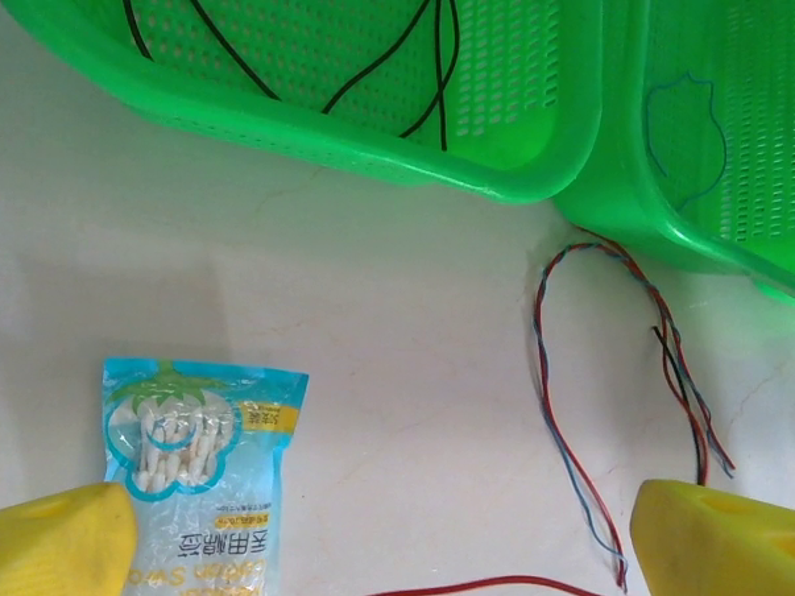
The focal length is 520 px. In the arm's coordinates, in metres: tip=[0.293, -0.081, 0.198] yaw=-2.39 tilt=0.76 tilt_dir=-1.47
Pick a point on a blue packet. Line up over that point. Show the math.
Blue packet: at (198, 434)
Where the gripper would land: (202, 434)
Error right in the image ≈ -0.001 m
Error up in the image ≈ 0.000 m
Image right, in the arm's axes = (cos(yaw), sin(yaw)) = (cos(-2.39), sin(-2.39)) = (-0.731, -0.683)
Image up, in the arm's axes = (-sin(yaw), cos(yaw)) = (0.683, -0.731)
Move = error right · image right + error up · image up = -0.001 · (-0.731, -0.683) + 0.000 · (0.683, -0.731) = (0.001, 0.001) m
New position = tip + move = (0.293, -0.081) + (0.001, 0.001) = (0.294, -0.080) m
Length of the move = √(0.001² + 0.001²) = 0.001 m
Lined up before the move (within 0.02 m)? 0.001 < 0.02, so yes
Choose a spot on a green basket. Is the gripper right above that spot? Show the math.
Green basket: at (524, 91)
Where the gripper would land: (202, 434)
Error right in the image ≈ 0.157 m
Error up in the image ≈ 0.182 m
Image right, in the arm's axes = (cos(yaw), sin(yaw)) = (cos(-2.39), sin(-2.39)) = (-0.731, -0.683)
Image up, in the arm's axes = (-sin(yaw), cos(yaw)) = (0.683, -0.731)
Move = error right · image right + error up · image up = 0.157 · (-0.731, -0.683) + 0.182 · (0.683, -0.731) = (0.010, -0.240) m
New position = tip + move = (0.293, -0.081) + (0.010, -0.240) = (0.303, -0.321) m
Length of the move = √(0.010² + (-0.240)²) = 0.240 m
Lined up (within 0.02 m)? 0.240 ≥ 0.02, so no
